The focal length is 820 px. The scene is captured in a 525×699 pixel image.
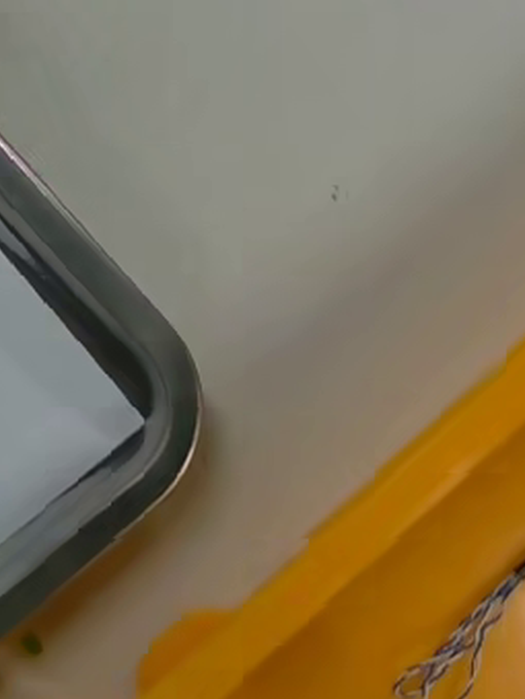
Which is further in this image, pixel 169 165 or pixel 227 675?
pixel 169 165

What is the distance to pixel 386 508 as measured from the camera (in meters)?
0.228

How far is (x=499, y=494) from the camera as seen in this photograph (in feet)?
0.973

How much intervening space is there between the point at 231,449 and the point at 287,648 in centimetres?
7.5

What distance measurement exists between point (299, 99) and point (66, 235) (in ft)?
0.321

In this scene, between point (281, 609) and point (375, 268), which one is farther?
point (375, 268)

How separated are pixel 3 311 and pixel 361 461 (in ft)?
0.440

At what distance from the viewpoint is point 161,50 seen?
0.288m

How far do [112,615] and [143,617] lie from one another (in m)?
0.011

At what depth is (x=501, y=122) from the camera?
300 mm

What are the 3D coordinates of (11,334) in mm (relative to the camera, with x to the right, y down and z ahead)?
(-84, -5, 280)

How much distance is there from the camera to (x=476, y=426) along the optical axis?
0.756 feet

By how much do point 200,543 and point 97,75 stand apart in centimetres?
16.5

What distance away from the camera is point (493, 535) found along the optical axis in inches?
11.65

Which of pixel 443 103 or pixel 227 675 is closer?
pixel 227 675

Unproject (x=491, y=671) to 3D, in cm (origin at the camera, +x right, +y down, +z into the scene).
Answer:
(8.7, 12.2, 29.5)

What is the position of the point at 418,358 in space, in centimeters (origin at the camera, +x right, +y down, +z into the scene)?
(5.8, 0.4, 29.6)

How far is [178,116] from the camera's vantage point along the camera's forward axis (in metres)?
0.288

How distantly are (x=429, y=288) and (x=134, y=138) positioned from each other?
11.6 centimetres

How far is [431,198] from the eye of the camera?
29.7cm

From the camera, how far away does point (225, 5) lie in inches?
11.42
